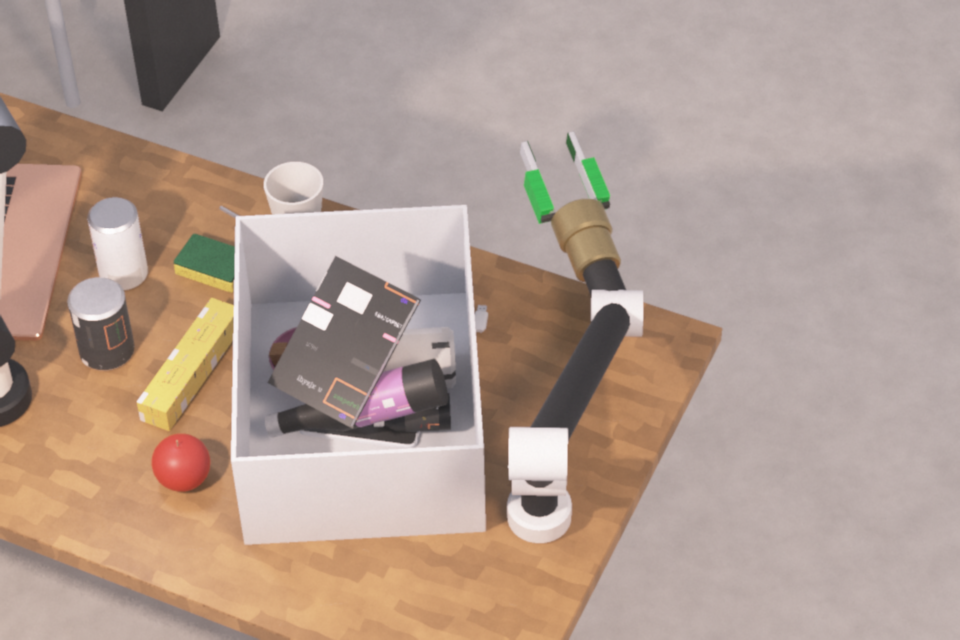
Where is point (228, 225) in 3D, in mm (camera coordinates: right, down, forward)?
(-350, -132, 3283)

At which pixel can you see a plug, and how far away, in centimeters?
(481, 318), 315.2 centimeters

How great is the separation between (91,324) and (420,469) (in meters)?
0.508

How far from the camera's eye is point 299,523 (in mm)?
2900

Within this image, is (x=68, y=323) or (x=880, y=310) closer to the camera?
(x=68, y=323)

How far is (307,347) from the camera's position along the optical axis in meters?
2.959

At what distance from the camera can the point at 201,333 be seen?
122.10 inches

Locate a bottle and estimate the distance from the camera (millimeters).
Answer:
(381, 404), 2939 millimeters

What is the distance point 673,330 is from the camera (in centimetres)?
314.4

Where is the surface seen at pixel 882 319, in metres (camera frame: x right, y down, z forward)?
(0.702, -0.001, 4.111)

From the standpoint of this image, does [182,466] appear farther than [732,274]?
No

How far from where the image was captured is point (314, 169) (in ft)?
10.538

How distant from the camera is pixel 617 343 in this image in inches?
116.22

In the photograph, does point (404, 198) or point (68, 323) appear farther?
point (404, 198)

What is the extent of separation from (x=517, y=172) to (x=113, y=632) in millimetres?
1193

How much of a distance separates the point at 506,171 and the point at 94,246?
4.409 feet

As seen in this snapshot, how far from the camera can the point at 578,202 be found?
10.156ft

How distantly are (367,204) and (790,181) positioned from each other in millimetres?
779

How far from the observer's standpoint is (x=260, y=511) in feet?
9.438
